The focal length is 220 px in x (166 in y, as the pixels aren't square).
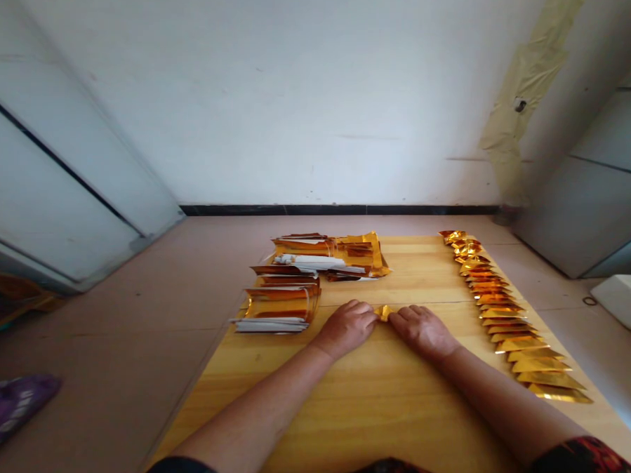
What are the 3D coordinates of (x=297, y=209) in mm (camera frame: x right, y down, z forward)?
(-117, -277, 1807)

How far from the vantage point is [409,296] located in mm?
444

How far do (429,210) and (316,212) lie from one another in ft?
3.005

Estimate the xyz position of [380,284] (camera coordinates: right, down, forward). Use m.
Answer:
(0.149, 0.150, 0.492)

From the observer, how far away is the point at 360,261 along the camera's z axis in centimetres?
58.9

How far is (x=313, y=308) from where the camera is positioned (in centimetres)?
46.5

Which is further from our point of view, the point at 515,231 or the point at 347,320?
the point at 515,231

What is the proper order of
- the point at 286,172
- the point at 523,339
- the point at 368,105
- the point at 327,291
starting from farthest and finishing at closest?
the point at 286,172, the point at 368,105, the point at 327,291, the point at 523,339

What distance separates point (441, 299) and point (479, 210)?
159.5 centimetres

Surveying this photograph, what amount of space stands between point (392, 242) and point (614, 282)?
117.8 cm

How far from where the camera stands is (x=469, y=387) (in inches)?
10.03

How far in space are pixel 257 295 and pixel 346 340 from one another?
219 millimetres

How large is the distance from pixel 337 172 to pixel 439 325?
143.4 centimetres

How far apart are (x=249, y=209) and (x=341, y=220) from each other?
27.88 inches

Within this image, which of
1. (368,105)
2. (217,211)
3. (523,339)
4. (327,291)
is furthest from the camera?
(217,211)

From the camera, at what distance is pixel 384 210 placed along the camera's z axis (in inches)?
67.06

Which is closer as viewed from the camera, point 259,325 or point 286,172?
point 259,325

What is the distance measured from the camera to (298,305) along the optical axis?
1.538 ft

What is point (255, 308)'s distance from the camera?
484 mm

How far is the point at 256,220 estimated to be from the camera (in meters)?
1.915

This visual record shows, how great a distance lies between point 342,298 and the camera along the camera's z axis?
48.3 cm

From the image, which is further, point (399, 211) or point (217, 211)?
point (217, 211)

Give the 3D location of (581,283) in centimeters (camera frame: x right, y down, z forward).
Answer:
(143.4, 35.3, 84.2)
